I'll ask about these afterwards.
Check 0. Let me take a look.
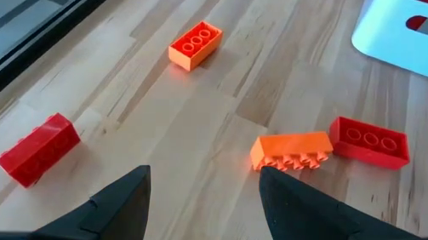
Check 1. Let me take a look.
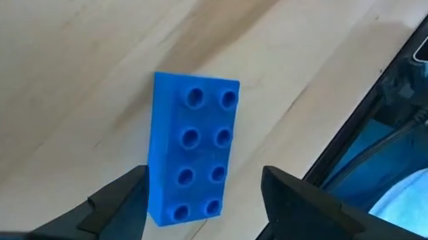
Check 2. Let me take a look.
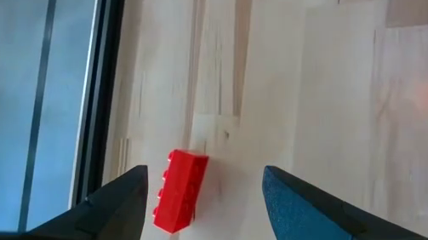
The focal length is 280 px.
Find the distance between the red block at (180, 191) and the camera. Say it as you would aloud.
Two hundred fourteen millimetres
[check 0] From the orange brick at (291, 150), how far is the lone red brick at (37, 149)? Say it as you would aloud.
Two hundred sixteen millimetres
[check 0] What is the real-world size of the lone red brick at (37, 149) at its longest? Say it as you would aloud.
Sixty-three millimetres
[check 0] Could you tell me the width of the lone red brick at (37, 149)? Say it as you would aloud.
Thirty-three millimetres
